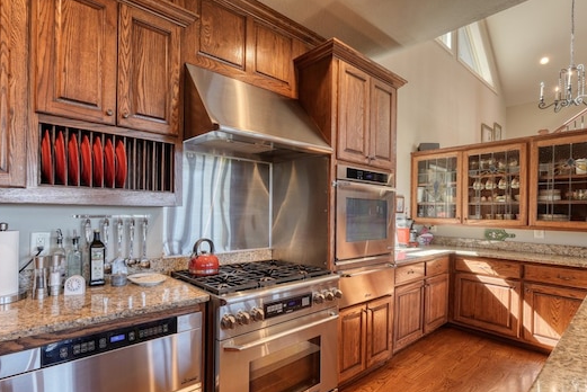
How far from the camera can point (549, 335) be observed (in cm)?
314

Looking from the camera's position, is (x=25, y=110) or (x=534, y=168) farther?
(x=534, y=168)

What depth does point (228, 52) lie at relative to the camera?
219 centimetres

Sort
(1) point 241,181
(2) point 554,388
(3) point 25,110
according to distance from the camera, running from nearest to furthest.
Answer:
(2) point 554,388
(3) point 25,110
(1) point 241,181

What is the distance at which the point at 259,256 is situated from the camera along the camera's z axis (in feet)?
8.37

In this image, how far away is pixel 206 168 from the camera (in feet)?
7.51

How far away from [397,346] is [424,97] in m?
3.51

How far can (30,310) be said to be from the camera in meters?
1.24

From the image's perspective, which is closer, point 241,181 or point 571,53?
point 241,181

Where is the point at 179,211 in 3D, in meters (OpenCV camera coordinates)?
(-0.77, 0.11, 2.13)

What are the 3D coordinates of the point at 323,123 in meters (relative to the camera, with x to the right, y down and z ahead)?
(0.21, -0.52, 2.41)

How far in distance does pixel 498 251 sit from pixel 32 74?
4363mm

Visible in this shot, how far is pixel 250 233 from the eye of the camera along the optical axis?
252cm

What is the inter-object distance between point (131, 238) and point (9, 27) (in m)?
1.15

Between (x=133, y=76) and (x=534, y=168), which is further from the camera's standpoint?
(x=534, y=168)

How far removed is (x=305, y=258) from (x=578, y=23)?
7.35 meters

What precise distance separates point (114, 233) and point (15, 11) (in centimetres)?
114

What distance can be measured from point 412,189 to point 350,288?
252cm

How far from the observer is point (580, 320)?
129 centimetres

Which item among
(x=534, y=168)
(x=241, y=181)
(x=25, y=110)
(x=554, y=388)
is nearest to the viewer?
(x=554, y=388)

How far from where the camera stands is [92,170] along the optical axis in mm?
1577

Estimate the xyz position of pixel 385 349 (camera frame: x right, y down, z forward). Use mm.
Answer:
(767, 1295, 2725)

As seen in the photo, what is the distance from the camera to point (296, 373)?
1957 mm
